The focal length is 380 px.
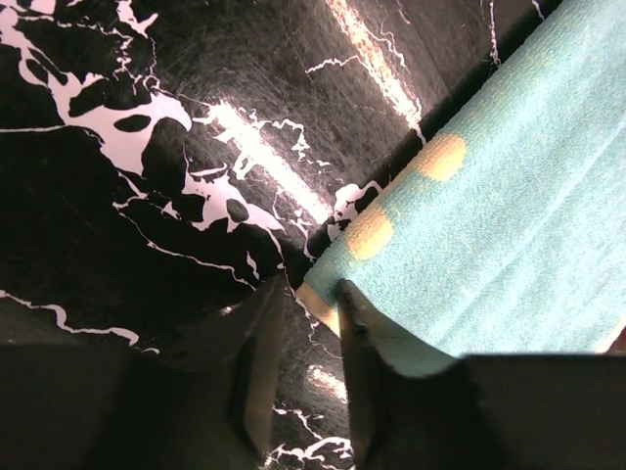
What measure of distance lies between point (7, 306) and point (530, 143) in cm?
21.3

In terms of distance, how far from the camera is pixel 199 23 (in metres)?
0.112

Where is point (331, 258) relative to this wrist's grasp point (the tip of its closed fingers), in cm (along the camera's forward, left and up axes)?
(0.2, -0.8, 1.1)

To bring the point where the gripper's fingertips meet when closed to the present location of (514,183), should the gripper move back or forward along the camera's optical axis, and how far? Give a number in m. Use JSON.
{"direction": "forward", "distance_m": 0.030}

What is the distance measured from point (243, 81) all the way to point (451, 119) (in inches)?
3.52

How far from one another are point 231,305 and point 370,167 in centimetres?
7.7

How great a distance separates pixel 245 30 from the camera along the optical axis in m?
0.118

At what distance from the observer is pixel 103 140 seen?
0.367ft

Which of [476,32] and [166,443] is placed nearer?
[166,443]

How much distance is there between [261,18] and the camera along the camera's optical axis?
119 mm

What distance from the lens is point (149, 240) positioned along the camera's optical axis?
0.126 meters

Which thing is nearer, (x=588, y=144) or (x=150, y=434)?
(x=150, y=434)

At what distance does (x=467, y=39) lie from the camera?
15.4 cm

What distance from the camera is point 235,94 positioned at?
0.404 feet

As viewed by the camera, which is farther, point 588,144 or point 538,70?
point 588,144

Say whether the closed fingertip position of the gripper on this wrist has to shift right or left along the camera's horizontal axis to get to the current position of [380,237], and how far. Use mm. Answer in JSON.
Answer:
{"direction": "right", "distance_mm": 28}

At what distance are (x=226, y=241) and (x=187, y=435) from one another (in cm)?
11.2

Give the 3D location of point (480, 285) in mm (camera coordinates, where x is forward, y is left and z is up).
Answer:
(193, -85, -24)

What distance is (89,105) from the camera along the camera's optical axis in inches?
4.23

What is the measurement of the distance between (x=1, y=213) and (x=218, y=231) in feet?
0.203

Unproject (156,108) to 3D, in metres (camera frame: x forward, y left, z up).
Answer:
(0.115, 0.048, 0.040)

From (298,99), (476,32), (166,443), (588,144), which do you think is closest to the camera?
(166,443)

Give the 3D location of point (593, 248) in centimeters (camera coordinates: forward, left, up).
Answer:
(23.0, -17.0, -0.6)

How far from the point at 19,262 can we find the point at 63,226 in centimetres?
1.6

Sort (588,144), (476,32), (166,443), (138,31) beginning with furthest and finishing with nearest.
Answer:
(588,144)
(476,32)
(138,31)
(166,443)

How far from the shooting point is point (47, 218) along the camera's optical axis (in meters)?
0.112

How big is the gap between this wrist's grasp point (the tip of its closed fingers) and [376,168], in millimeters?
55
